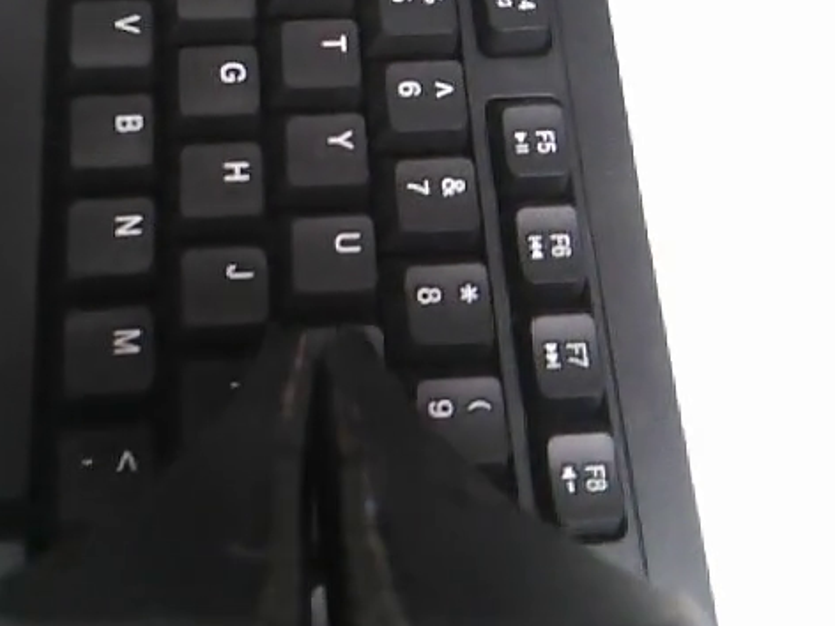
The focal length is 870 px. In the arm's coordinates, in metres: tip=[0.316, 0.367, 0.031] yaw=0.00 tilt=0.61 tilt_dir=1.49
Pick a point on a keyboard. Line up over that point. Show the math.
Keyboard: at (207, 71)
Where the gripper would land: (304, 437)
Gap right in the picture ~ -0.019 m
Gap up in the picture ~ 0.065 m
Picture right, in the arm's axes = (cos(yaw), sin(yaw)) = (cos(0.00), sin(0.00)) = (1.000, 0.000)
Picture up, in the arm's axes = (-sin(yaw), cos(yaw)) = (0.000, 1.000)
Move = gap right * picture right + gap up * picture up = -0.019 * (1.000, 0.000) + 0.065 * (0.000, 1.000) = (-0.019, 0.065) m
Goal = tip + move = (0.316, 0.367) + (-0.019, 0.065) = (0.297, 0.432) m
Length of the move = sqrt((-0.019)**2 + 0.065**2) = 0.068 m
Already lined up (within 0.02 m)? 0.068 >= 0.02, so no
